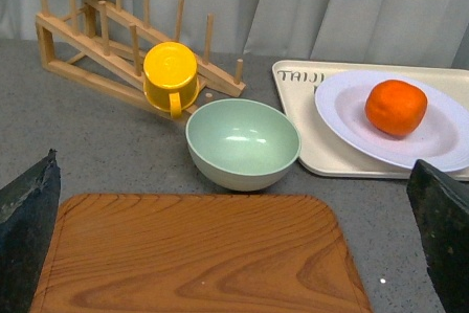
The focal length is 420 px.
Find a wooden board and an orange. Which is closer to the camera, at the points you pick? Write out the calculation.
Wooden board: pixel (149, 267), depth ≈ 39.5 cm
Orange: pixel (396, 105), depth ≈ 55.0 cm
Compare the depths: 39.5 < 55.0
Closer: wooden board
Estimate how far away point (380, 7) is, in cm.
71.6
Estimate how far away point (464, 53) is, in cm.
79.1
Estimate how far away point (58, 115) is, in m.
0.598
